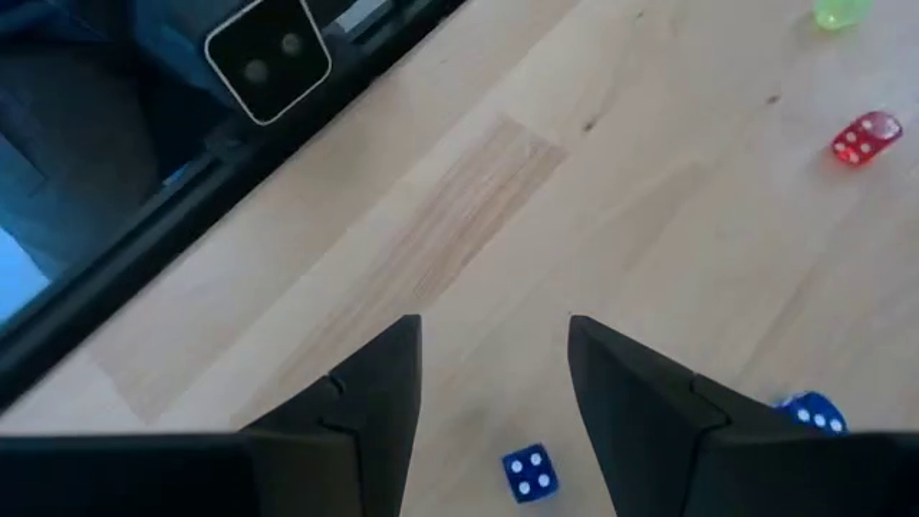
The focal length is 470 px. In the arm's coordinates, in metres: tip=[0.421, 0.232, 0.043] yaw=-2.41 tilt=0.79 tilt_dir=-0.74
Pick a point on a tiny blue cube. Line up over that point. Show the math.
Tiny blue cube: pixel (527, 468)
Going straight down, the gripper lands at: (504, 376)
Gap right in the picture ≈ 0.006 m
Gap up in the picture ≈ -0.029 m
Picture right, in the arm's axes = (cos(yaw), sin(yaw)) = (cos(-2.41), sin(-2.41)) = (-0.744, -0.668)
Picture up, in the arm's axes = (-sin(yaw), cos(yaw)) = (0.668, -0.744)
Move = gap right · picture right + gap up · picture up = 0.006 · (-0.744, -0.668) + (-0.029) · (0.668, -0.744) = (-0.024, 0.018) m
New position = tip + move = (0.421, 0.232) + (-0.024, 0.018) = (0.397, 0.250) m
Length of the move = √((-0.024)² + 0.018²) = 0.030 m
Lined up to begin with (within 0.02 m)? 0.030 ≥ 0.02, so no
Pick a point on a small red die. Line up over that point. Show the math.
Small red die: pixel (876, 129)
Going straight down, the gripper lands at: (504, 376)
Gap right in the picture ≈ 0.138 m
Gap up in the picture ≈ 0.082 m
Picture right, in the arm's axes = (cos(yaw), sin(yaw)) = (cos(-2.41), sin(-2.41)) = (-0.744, -0.668)
Picture up, in the arm's axes = (-sin(yaw), cos(yaw)) = (0.668, -0.744)
Move = gap right · picture right + gap up · picture up = 0.138 · (-0.744, -0.668) + 0.082 · (0.668, -0.744) = (-0.048, -0.153) m
New position = tip + move = (0.421, 0.232) + (-0.048, -0.153) = (0.373, 0.079) m
Length of the move = √((-0.048)² + (-0.153)²) = 0.160 m
Lined up to begin with (within 0.02 m)? 0.160 ≥ 0.02, so no
